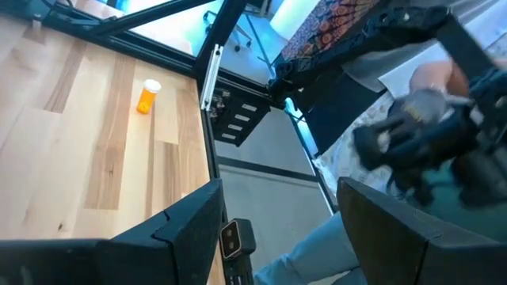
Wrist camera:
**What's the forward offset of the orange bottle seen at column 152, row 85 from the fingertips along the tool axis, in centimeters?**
approximately 35.0 centimeters

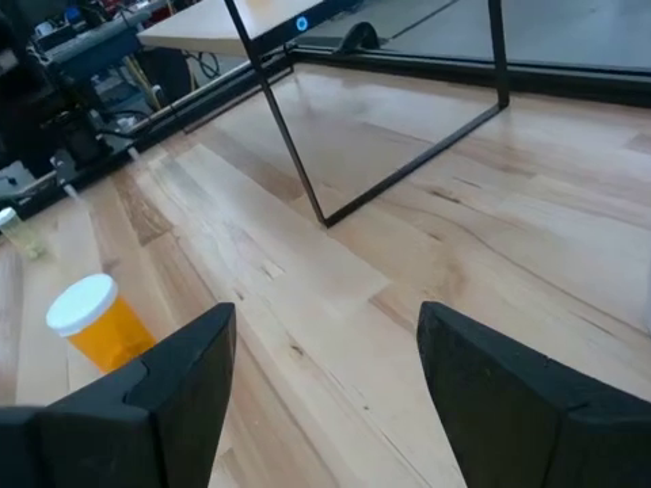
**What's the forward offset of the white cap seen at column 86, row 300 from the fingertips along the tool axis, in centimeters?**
approximately 14.1 centimeters

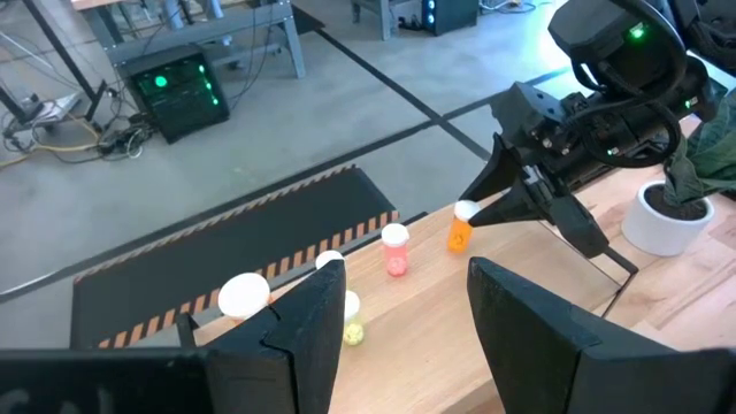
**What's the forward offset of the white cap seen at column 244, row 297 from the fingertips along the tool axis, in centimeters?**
approximately 19.1 centimeters

